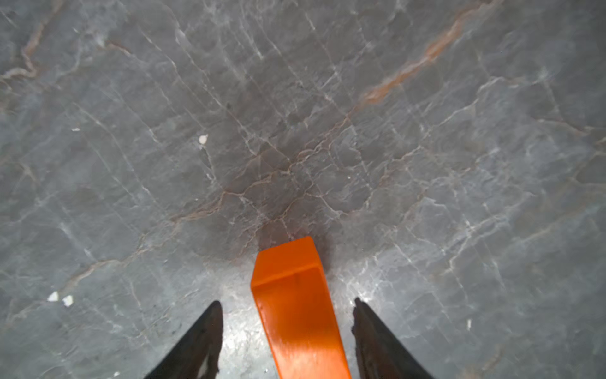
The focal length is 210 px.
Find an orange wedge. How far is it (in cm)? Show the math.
Location: (289, 286)
Endpoints: (263, 327), (332, 306)
Apparent span = √((332 - 263)² + (327 - 306)²) = 72 px
Physical span ≈ 2.9 cm
Depth = focal length · physical span / apparent span = 210 · 2.9 / 72 = 8.5 cm
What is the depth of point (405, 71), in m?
0.104
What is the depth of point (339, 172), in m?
0.109
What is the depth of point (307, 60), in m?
0.101
